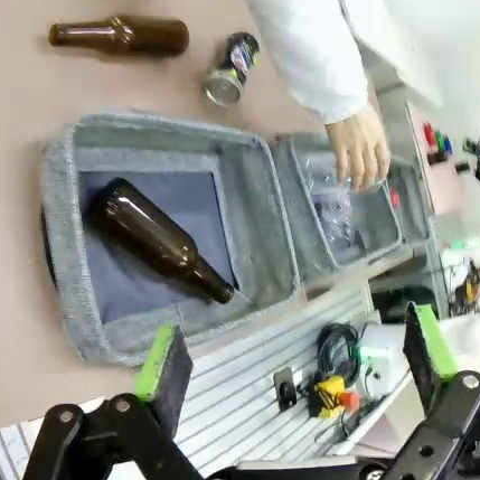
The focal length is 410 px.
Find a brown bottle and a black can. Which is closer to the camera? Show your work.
Brown bottle: at (123, 213), depth ≈ 37.3 cm
Black can: at (225, 83), depth ≈ 55.6 cm
Compare the depths: 37.3 < 55.6
Closer: brown bottle
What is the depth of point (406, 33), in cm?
227.0
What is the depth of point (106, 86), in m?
0.434
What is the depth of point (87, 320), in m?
0.307
